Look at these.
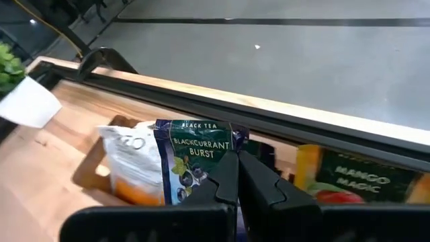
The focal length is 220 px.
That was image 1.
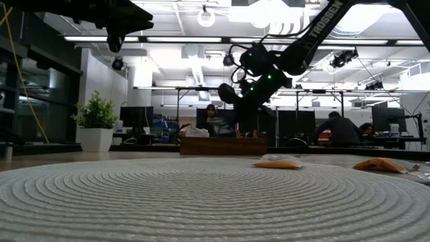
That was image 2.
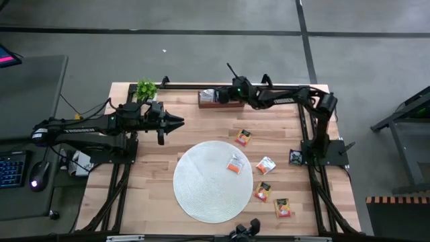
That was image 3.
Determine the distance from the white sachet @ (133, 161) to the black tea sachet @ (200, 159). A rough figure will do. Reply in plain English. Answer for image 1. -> The Euclidean distance from the white sachet @ (133, 161) to the black tea sachet @ (200, 159) measures 8 cm.
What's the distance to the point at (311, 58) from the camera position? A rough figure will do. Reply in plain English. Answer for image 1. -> The point at (311, 58) is at a depth of 131 cm.
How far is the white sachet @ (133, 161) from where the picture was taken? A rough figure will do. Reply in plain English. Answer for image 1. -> The distance from the camera to the white sachet @ (133, 161) is 18 cm.
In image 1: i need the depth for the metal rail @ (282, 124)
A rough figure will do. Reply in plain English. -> Looking through the camera, the metal rail @ (282, 124) is about 19 cm away.
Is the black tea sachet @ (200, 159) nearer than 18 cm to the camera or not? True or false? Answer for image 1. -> true
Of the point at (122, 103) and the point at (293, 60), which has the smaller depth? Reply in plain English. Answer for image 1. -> When the point at (122, 103) and the point at (293, 60) are compared by distance to the camera, the closer is the point at (122, 103).
